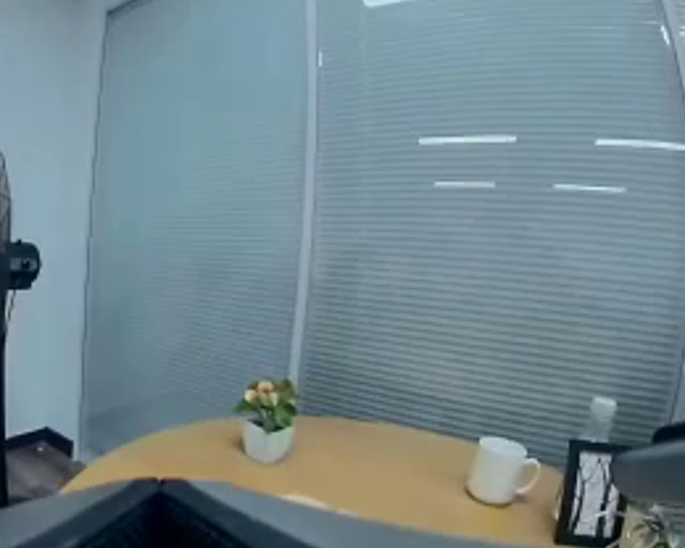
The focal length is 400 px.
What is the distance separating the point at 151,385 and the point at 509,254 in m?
1.293

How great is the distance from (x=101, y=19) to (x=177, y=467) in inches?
77.93

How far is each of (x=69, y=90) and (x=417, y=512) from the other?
2.115 meters

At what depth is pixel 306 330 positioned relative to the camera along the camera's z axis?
1.258 metres

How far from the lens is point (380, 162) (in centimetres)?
119.7

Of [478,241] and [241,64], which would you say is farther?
[241,64]

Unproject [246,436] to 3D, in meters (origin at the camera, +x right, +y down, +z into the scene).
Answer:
(-0.153, 0.290, 0.673)

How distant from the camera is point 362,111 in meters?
1.207

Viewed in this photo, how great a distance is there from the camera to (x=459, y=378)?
114.3cm

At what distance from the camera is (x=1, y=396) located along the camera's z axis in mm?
894

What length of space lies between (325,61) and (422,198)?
0.522m

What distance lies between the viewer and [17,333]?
134.0cm

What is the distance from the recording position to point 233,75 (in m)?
1.313

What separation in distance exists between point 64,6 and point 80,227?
1.191m

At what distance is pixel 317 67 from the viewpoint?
123.3 cm

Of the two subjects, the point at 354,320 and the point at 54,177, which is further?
the point at 54,177

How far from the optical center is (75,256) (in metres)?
1.506

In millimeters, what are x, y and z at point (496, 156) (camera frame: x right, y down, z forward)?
(419, -301, 1118)

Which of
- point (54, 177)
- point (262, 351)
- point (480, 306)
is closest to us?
point (480, 306)

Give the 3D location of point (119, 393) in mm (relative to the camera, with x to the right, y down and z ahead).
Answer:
(-901, 527, 1459)

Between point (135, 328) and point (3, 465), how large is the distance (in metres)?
0.740

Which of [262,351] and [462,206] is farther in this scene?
[262,351]

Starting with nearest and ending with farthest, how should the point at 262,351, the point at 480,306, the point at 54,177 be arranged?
the point at 480,306
the point at 262,351
the point at 54,177
